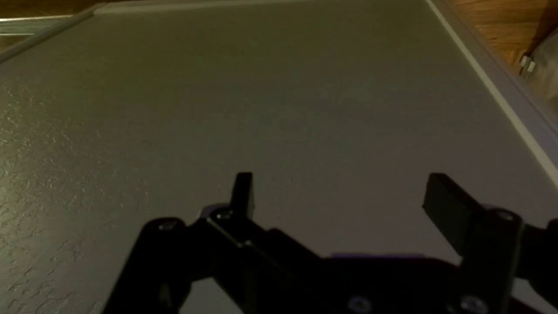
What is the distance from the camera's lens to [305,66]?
0.723m

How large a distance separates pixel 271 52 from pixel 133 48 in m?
0.437

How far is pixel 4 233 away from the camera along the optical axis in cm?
41.7

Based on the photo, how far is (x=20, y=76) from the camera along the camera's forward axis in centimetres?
85.1

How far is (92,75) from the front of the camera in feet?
2.662

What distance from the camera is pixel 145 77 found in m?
0.764

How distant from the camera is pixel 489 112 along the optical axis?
52.6 centimetres

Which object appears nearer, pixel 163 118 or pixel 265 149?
pixel 265 149

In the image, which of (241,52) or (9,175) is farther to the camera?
(241,52)

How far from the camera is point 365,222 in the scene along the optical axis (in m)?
0.375

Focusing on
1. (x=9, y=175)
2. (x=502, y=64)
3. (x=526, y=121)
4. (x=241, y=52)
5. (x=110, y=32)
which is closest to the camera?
(x=526, y=121)

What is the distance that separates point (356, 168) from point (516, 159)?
0.215 metres

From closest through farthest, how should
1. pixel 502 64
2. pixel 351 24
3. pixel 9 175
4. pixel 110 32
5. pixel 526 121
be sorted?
pixel 526 121 → pixel 9 175 → pixel 502 64 → pixel 351 24 → pixel 110 32

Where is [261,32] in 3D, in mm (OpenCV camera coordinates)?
(-56, -368, 935)

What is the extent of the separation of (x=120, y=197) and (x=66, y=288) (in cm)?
13.2

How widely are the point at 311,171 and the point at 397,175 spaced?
11.6 cm

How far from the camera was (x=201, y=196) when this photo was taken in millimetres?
433

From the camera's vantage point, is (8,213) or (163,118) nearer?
(8,213)

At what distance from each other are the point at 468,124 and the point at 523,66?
1115 mm

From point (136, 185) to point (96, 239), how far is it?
9.4 cm

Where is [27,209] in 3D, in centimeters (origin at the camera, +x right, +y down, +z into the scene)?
(-35.6, 7.2, 45.0)

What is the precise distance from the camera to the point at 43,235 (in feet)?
1.335

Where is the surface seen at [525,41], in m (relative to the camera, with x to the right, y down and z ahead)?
(0.977, -0.466, 1.283)
